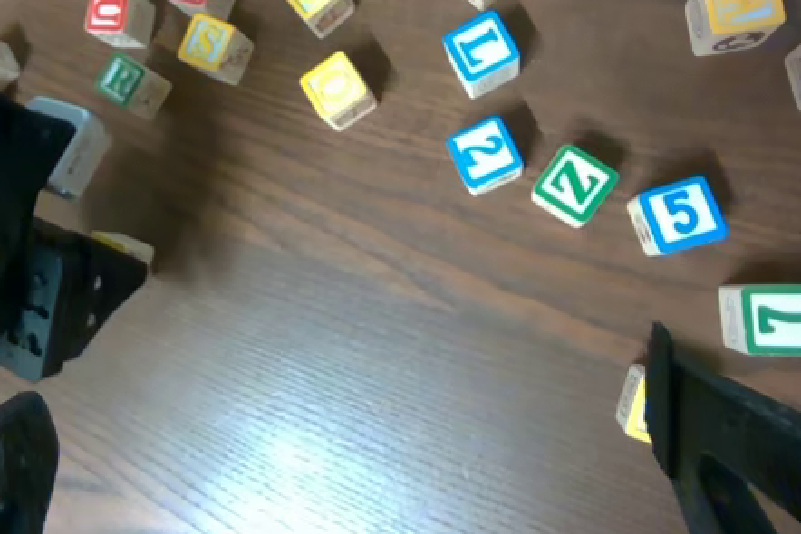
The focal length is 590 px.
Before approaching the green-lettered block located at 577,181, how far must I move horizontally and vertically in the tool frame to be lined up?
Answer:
You'd move 0.118 m to the right and 0.035 m down.
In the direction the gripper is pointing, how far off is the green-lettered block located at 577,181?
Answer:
Estimated 0.192 m.
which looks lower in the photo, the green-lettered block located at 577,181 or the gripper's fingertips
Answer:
The gripper's fingertips are lower in the photo.
